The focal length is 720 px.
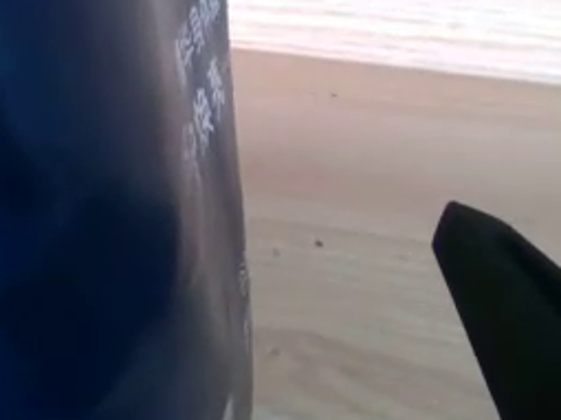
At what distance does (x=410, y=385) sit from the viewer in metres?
0.215

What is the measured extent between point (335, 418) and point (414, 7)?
217mm

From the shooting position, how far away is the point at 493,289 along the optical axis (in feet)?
0.371

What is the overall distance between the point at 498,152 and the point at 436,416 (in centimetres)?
14.8

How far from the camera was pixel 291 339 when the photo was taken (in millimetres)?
222

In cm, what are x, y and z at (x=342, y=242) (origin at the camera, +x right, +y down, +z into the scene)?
(2.0, 1.2, 26.3)

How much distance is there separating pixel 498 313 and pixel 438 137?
226 millimetres

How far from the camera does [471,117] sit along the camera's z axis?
13.67 inches

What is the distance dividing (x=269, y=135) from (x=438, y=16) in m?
0.100

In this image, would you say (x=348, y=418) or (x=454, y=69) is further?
(x=454, y=69)

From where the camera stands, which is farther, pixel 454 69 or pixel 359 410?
pixel 454 69

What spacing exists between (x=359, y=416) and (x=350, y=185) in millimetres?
112

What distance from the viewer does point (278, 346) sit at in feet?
0.716

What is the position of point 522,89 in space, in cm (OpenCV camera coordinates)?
(10.8, -5.5, 37.3)

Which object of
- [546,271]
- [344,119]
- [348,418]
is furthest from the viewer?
[344,119]

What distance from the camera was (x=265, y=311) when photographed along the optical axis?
23.0cm

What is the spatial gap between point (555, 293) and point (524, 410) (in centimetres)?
1.6

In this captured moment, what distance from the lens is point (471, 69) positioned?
367 mm

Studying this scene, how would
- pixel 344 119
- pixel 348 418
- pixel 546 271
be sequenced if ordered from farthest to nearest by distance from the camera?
pixel 344 119, pixel 348 418, pixel 546 271

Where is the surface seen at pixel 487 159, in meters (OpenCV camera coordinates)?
(0.081, -0.020, 0.320)

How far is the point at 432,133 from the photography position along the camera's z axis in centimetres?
33.1

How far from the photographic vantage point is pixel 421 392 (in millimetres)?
214
